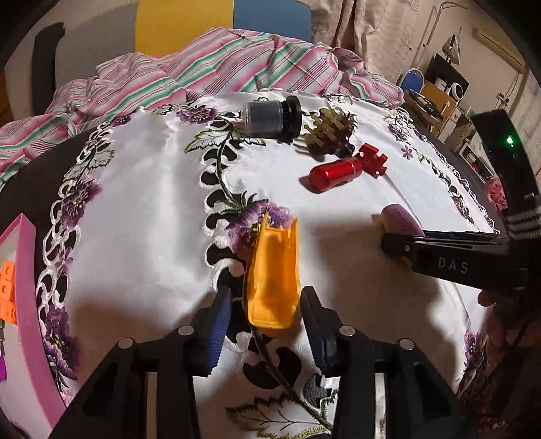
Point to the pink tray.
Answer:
[30,304]

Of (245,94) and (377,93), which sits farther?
(377,93)

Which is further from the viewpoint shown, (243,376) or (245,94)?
(245,94)

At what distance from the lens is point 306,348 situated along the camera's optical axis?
0.11 meters

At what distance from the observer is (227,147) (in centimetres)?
21.0

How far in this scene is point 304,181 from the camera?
0.20 meters

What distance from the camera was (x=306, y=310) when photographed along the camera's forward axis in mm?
100

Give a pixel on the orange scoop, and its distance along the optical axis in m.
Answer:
[274,276], 0.127 m

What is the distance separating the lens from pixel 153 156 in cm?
18.9

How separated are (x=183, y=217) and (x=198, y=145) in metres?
0.10

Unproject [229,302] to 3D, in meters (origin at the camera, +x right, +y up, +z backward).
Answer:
(-0.020, -0.037, -0.111)

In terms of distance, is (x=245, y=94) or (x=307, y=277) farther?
(x=245, y=94)

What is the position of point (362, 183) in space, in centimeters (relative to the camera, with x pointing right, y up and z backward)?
(11.6, 6.3, -22.4)

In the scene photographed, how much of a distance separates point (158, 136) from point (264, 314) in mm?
233

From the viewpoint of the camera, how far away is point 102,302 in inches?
4.19

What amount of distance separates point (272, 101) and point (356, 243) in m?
0.18

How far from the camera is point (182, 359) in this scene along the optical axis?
2.36 inches

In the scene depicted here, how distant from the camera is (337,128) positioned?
7.95 inches

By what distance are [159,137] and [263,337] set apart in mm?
241
